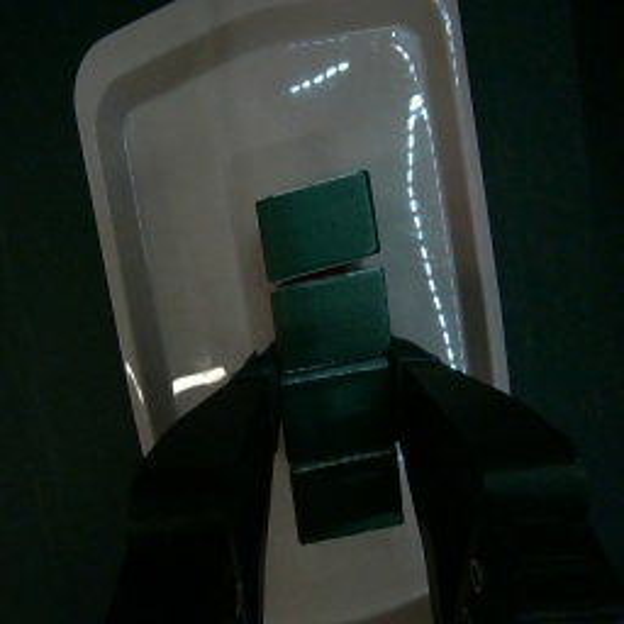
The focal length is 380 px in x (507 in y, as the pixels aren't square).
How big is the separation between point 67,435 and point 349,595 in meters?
0.134

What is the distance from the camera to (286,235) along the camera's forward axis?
0.395 feet

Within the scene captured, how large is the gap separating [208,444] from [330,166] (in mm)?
104

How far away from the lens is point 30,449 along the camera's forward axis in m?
0.164

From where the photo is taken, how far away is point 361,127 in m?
0.156

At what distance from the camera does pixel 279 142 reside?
0.512ft

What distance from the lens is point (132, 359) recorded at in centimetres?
15.5

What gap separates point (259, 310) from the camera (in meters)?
0.160

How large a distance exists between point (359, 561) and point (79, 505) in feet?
0.406

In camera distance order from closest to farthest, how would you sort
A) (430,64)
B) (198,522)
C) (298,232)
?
(198,522) → (298,232) → (430,64)

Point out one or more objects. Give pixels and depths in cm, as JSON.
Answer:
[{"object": "white-looking tray", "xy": [171, 171], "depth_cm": 15.7}, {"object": "sushi roll", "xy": [325, 354], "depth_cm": 12.3}]

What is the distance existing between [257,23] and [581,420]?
0.601ft

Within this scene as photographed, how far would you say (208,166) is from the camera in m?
0.156

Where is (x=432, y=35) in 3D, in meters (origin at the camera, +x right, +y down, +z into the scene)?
(0.047, -0.081, 0.149)

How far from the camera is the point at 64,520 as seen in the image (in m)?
0.166

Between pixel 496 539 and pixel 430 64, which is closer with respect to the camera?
pixel 496 539

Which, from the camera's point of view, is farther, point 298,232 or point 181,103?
point 181,103

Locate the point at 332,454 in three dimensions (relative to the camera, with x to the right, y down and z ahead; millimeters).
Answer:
(6, 35, 124)
